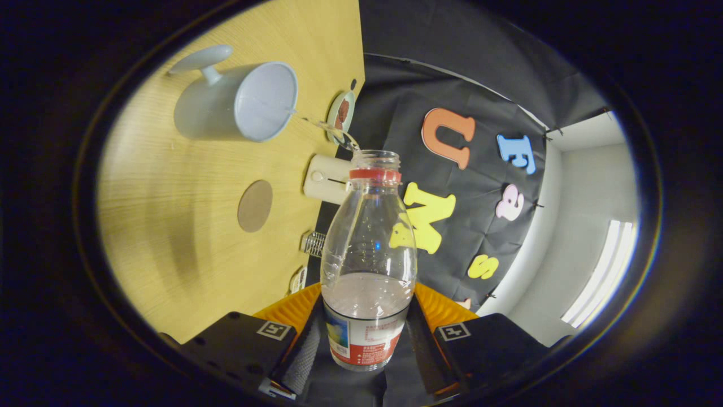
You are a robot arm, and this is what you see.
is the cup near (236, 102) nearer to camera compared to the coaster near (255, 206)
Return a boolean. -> true
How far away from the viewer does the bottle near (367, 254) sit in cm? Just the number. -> 9.5
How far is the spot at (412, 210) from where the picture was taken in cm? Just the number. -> 86.6
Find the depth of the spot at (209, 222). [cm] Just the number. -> 19.3
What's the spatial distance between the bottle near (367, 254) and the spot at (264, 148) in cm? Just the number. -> 29.3
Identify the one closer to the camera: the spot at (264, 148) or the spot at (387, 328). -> spot at (387, 328)
